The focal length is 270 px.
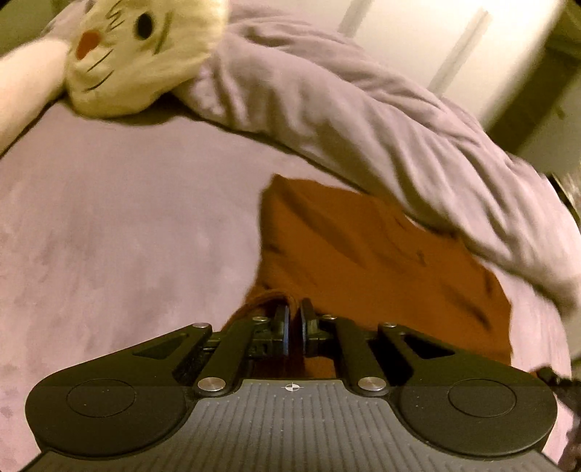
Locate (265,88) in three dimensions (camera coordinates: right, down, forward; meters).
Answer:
(-0.040, -0.236, 0.374)

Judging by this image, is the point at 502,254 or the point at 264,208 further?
the point at 502,254

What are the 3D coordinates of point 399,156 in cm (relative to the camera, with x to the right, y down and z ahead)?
(17.8, -13.7, 40.7)

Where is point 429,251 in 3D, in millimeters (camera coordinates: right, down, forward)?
(223, 18, 399)

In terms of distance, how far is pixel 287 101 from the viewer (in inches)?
15.10

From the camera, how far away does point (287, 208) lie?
32.4 centimetres

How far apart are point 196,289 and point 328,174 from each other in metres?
0.29

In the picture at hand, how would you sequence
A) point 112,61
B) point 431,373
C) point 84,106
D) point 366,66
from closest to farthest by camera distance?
point 431,373 → point 112,61 → point 84,106 → point 366,66

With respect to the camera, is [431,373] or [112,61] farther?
[112,61]

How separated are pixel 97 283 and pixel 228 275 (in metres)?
0.14

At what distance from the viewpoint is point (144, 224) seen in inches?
10.51

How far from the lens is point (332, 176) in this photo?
43.9 centimetres

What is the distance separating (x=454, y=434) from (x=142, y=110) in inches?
20.07

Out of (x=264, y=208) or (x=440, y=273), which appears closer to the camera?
(x=264, y=208)

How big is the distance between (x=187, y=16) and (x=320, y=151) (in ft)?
0.98

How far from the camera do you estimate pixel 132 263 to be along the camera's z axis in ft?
0.78

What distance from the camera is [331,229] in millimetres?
335

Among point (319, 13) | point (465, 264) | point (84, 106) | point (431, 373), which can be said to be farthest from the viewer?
point (319, 13)

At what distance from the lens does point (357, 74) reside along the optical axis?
47.6 centimetres

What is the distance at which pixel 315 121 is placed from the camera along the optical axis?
1.304 feet

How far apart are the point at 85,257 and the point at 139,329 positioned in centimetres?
9.7

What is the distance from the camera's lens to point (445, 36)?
1.31 m

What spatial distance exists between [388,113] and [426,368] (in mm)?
457
